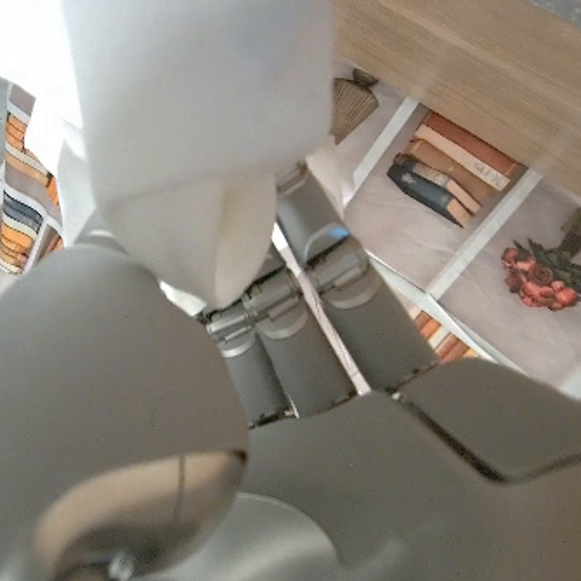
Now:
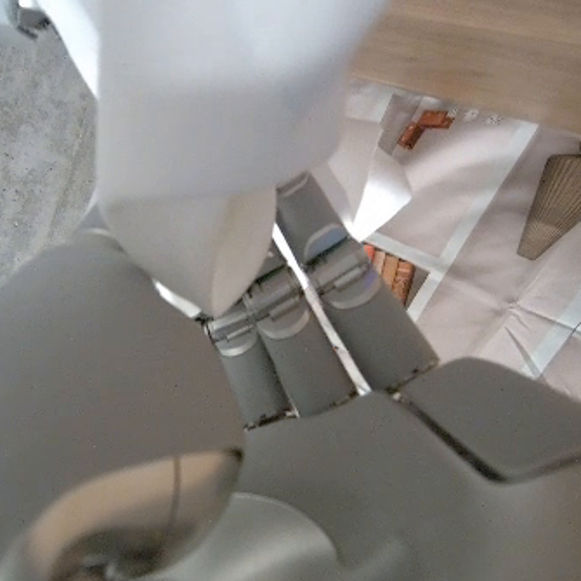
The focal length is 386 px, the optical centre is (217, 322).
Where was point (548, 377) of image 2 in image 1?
hidden
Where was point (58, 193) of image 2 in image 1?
out of view
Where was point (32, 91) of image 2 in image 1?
out of view
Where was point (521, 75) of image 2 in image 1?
out of view
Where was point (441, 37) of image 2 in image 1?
out of view
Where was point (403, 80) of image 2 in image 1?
out of view
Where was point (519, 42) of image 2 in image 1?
out of view
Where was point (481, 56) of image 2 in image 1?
out of view
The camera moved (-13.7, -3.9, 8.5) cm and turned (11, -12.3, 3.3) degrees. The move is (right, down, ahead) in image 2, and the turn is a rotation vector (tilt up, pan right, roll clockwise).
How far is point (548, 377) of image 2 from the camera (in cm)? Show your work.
In image 1: hidden, so can't triangulate
Depth by eye ≈ 46.6 cm
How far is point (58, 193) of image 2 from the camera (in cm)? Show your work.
In image 1: out of view, so can't triangulate
Depth by eye ≈ 78.8 cm
